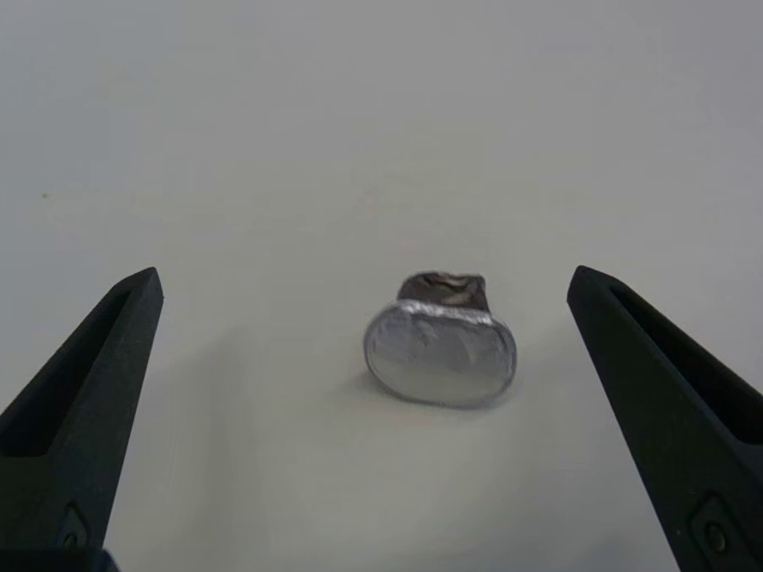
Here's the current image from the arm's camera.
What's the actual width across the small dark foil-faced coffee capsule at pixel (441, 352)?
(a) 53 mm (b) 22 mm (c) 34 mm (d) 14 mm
c
